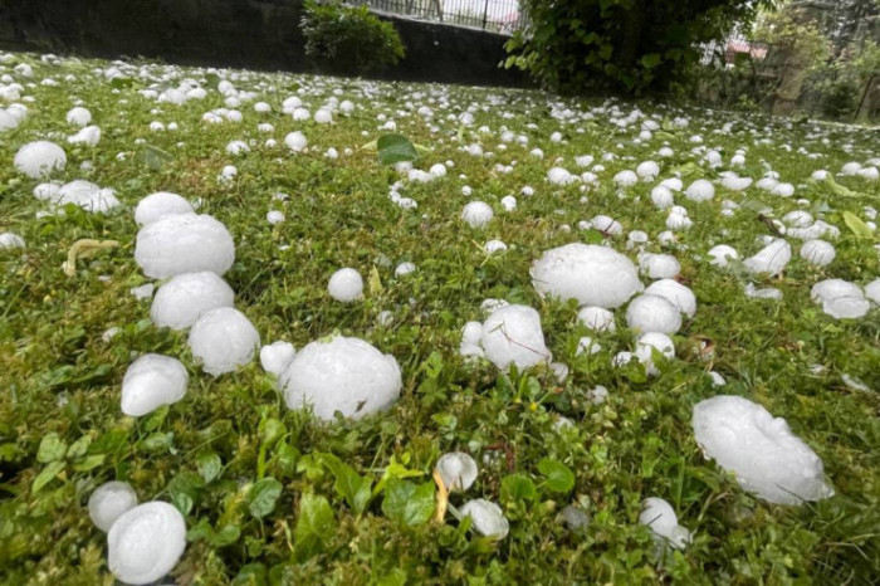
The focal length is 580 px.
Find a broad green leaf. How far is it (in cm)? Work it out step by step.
Location: (312, 526)
Opposite edges: (303, 561), (319, 497)
Apparent size = sqrt((319 - 303)^2 + (561 - 497)^2) = 66 px
Actual size: about 2.5 cm
Depth = focal length * actual size / apparent size = 580 * 2.5 / 66 = 22.0 cm
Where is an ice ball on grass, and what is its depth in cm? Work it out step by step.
Location: (758, 450)
Opposite edges: (695, 405), (826, 497)
Apparent size = sqrt((826 - 695)^2 + (497 - 405)^2) = 160 px
Actual size: about 6.9 cm
Depth = focal length * actual size / apparent size = 580 * 6.9 / 160 = 25.0 cm
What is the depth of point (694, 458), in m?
0.270
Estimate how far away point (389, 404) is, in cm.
28.1
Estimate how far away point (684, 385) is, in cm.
30.3
